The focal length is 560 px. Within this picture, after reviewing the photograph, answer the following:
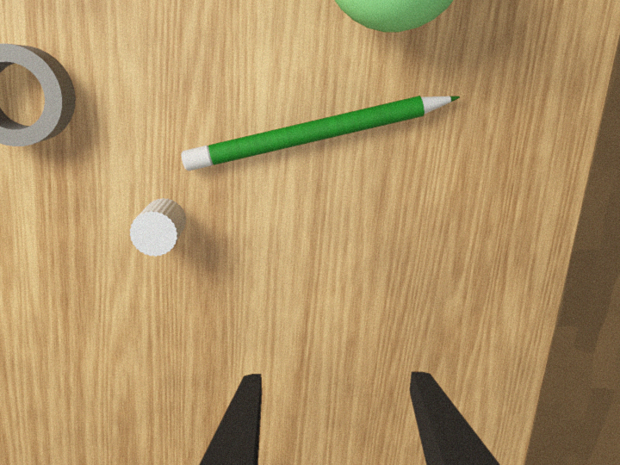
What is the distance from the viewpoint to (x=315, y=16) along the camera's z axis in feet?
0.933

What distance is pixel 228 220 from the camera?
1.023 ft

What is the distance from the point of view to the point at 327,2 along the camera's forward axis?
283 millimetres

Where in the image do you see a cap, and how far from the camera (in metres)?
(158, 227), 0.280 metres

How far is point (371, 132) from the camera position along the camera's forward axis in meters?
0.303

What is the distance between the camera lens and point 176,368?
336 millimetres

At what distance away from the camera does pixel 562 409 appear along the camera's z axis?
3.684 ft

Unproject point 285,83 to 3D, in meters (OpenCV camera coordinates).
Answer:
(-0.013, -0.078, 0.293)

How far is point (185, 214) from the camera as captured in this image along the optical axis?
310 millimetres

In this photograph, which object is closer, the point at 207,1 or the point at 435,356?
the point at 207,1

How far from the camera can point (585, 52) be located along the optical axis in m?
0.297

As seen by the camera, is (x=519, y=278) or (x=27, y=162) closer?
(x=27, y=162)

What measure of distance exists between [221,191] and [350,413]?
162 millimetres

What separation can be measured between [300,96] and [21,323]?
0.206m

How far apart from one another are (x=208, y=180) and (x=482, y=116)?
0.154 metres

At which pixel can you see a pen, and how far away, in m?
(312, 131), 0.290 m

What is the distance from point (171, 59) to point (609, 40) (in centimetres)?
23.1

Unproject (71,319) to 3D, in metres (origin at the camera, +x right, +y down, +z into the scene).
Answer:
(-0.138, 0.051, 0.323)
